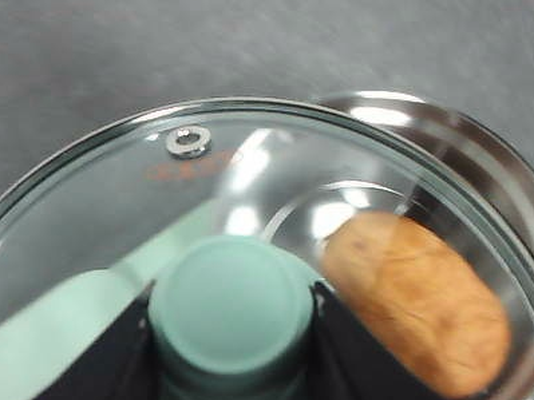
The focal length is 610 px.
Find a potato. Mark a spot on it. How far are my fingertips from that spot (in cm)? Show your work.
Where the fingertips would meet: pixel (237, 307), depth ≈ 12.3 cm
Potato: pixel (419, 301), depth ≈ 16.3 cm
Forward = object depth - fingertip depth = 16.3 - 12.3 = 4.0 cm
Right of the fingertips ≈ 4.9 cm
Down from the fingertips ≈ 0.8 cm
Distance = √(forward² + right² + down²) = √(4.0² + 4.9² + 0.8²) = 6.4 cm
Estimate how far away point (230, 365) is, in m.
0.101
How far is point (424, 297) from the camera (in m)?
0.163
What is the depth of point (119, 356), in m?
0.093
